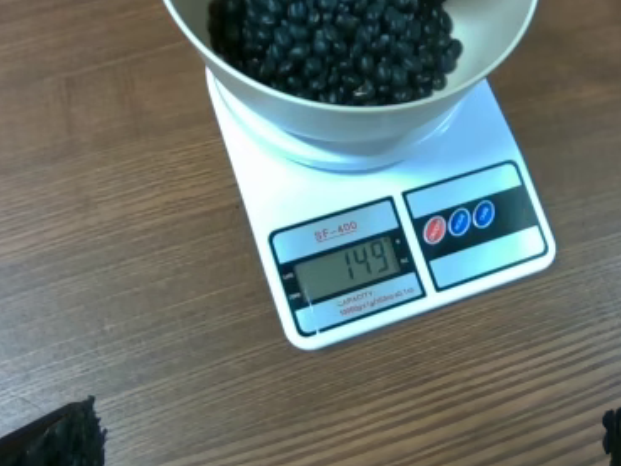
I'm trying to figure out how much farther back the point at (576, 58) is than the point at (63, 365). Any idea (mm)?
Around 58 mm.
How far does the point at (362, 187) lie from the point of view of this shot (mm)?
Around 286 mm.
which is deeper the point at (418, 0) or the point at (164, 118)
The point at (164, 118).
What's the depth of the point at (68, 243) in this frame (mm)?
Around 301 mm.
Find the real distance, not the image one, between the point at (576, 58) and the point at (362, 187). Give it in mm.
Around 179 mm.
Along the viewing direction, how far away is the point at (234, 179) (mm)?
Around 312 mm.
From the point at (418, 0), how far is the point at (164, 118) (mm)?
Around 155 mm.
